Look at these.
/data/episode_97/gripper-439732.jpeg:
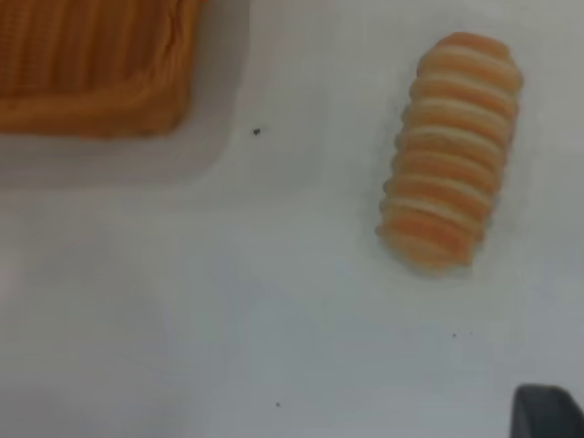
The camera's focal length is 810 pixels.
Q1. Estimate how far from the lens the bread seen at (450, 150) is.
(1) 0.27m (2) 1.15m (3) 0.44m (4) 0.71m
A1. 3

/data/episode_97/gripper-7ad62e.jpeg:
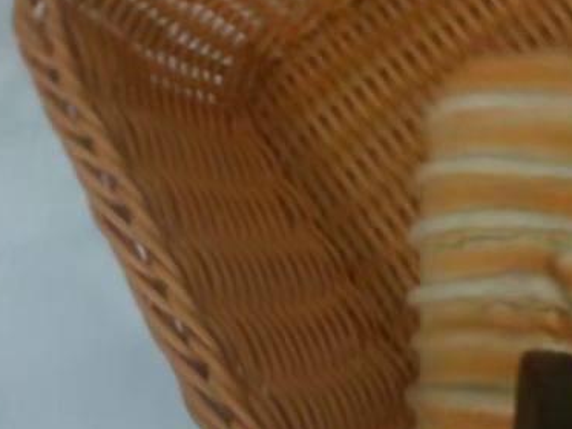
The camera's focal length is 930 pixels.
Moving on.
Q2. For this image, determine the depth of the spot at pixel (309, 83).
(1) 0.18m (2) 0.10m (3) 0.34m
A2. 3

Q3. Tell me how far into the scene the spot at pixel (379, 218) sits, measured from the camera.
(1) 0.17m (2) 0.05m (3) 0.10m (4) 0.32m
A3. 4

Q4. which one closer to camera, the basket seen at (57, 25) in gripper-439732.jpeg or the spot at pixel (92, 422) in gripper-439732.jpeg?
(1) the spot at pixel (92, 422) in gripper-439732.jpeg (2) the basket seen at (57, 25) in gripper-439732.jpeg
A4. 1

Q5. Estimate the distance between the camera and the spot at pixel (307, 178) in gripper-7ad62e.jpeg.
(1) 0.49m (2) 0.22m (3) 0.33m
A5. 3

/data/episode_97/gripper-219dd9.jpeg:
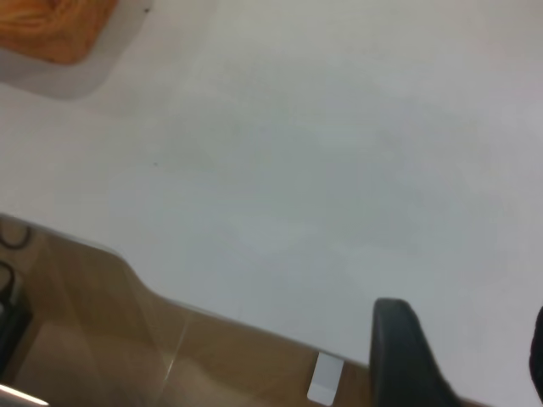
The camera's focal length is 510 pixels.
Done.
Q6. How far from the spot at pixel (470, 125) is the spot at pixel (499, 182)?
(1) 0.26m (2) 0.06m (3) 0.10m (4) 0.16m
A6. 2

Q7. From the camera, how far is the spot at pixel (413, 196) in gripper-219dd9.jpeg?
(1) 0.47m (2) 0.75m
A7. 1

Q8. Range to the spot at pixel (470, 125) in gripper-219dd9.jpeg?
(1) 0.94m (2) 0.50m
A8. 2

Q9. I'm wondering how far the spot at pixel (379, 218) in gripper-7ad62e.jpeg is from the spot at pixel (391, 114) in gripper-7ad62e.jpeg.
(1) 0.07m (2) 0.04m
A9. 2

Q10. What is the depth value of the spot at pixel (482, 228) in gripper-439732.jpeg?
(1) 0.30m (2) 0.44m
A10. 2

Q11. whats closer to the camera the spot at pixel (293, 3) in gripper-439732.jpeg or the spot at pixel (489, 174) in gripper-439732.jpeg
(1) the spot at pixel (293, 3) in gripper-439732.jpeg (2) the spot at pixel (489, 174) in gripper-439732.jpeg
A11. 2

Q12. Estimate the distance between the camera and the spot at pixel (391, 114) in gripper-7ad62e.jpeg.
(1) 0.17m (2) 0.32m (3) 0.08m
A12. 2

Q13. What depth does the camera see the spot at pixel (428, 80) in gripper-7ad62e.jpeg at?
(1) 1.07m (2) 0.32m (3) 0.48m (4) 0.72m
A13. 2

